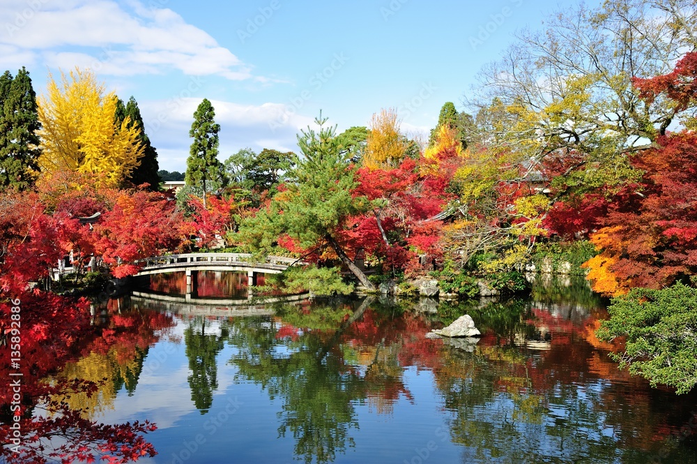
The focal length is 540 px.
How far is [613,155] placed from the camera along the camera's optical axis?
13.4m

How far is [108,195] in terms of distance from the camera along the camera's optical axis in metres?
27.3

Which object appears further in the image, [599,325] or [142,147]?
[142,147]

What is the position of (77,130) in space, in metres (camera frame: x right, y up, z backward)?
(-15.34, 5.75, -30.33)

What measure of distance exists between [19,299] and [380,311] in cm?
1514

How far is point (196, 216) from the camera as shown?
113 ft

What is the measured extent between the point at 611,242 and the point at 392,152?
28.0 meters

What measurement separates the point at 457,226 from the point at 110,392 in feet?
47.2

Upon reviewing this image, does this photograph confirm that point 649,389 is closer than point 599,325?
Yes

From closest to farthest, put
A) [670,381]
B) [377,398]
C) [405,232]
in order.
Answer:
1. [670,381]
2. [377,398]
3. [405,232]

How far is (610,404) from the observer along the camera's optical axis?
1054 centimetres

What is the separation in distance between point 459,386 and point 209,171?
26.1 m

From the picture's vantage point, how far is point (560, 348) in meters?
15.0

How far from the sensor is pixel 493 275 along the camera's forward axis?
79.4 ft

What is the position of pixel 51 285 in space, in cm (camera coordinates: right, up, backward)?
(-1187, -212, -2147)

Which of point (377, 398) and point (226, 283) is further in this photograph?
point (226, 283)

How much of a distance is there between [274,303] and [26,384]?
55.0ft

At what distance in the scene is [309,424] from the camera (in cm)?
996

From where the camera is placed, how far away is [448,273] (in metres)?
24.0

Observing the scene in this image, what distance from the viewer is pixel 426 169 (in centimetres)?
2769

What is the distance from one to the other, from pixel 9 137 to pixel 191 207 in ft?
42.2

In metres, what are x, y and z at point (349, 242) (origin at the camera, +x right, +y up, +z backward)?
(0.05, -0.47, -23.94)

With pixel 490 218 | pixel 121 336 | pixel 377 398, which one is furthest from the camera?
pixel 490 218
